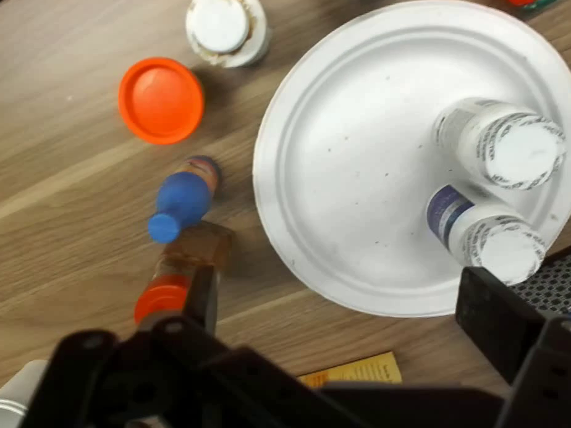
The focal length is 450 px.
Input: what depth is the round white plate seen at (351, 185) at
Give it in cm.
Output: 33.5cm from the camera.
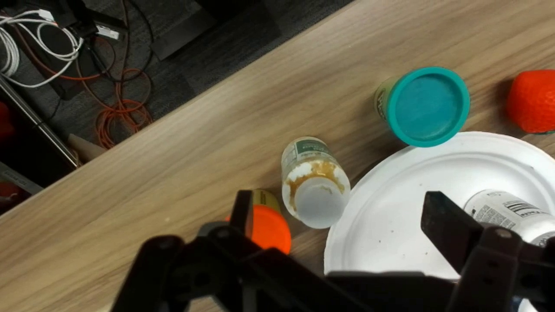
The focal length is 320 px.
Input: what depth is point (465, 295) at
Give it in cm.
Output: 7.7cm from the camera.
